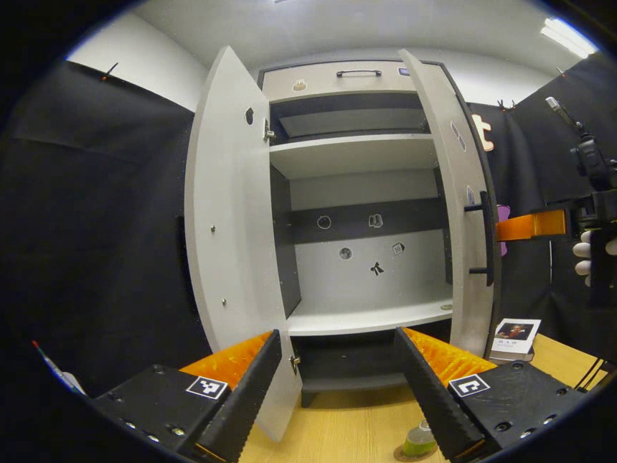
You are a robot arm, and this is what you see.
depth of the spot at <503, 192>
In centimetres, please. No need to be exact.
78 centimetres.
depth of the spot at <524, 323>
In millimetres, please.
419 millimetres.
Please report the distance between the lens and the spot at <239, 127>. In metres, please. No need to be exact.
0.33 metres.
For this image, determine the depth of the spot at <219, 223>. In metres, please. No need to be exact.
0.27 metres.
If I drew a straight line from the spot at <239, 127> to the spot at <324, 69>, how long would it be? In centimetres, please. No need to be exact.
32 centimetres.
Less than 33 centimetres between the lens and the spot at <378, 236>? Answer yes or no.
No.
